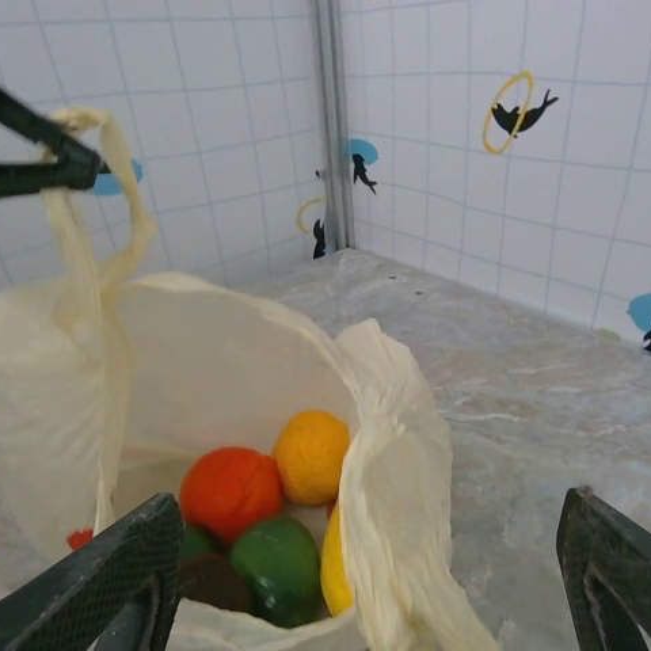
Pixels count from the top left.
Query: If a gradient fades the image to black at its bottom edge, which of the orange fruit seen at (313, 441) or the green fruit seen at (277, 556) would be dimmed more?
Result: the green fruit
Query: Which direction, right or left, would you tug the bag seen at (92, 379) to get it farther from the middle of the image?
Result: left
